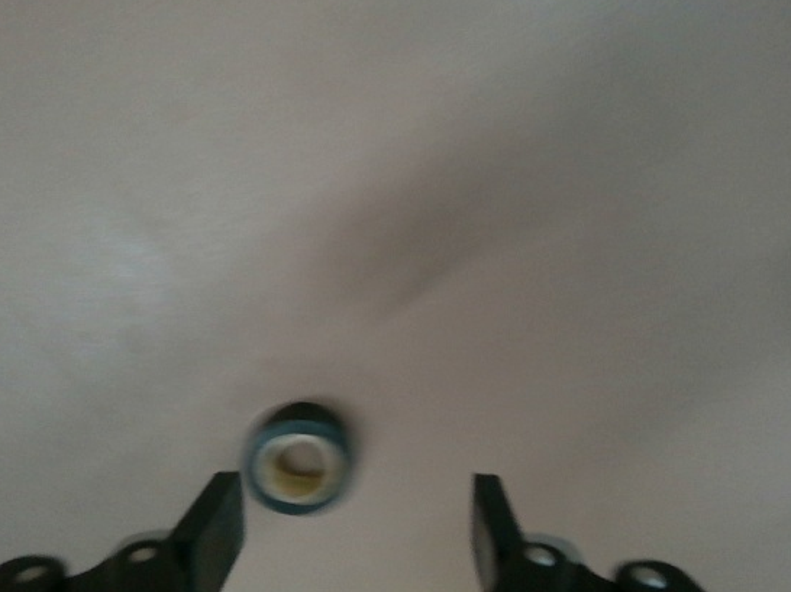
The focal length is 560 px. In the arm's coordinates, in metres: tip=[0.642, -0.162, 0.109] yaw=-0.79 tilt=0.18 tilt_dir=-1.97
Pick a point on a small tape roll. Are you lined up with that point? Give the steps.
Small tape roll: at (300, 458)
Where the gripper would land: (353, 381)
Gap right in the image ≈ -0.028 m
Gap up in the image ≈ -0.040 m
Image right, in the arm's axes = (cos(yaw), sin(yaw)) = (cos(-0.79), sin(-0.79)) = (0.704, -0.710)
Image up, in the arm's axes = (-sin(yaw), cos(yaw)) = (0.710, 0.704)
Move = gap right × image right + gap up × image up = -0.028 × (0.704, -0.710) + (-0.040) × (0.710, 0.704) = (-0.048, -0.008) m
New position = tip + move = (0.642, -0.162) + (-0.048, -0.008) = (0.594, -0.170) m
Distance to move = √((-0.048)² + (-0.008)²) = 0.049 m
Lined up (within 0.02 m)? 0.049 ≥ 0.02, so no
